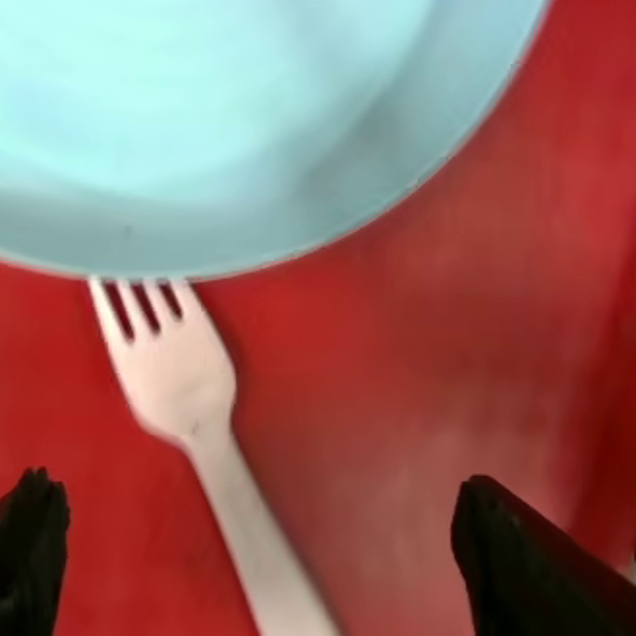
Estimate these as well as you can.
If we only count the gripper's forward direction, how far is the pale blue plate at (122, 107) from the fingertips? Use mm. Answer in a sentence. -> I'd say 74 millimeters.
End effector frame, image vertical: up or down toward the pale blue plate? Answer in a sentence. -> Shift up, then it points at the pale blue plate.
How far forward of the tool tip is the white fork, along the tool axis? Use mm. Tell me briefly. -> Roughly 61 millimeters.
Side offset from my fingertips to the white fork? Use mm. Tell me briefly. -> Roughly 23 millimeters to the left for the white fork.
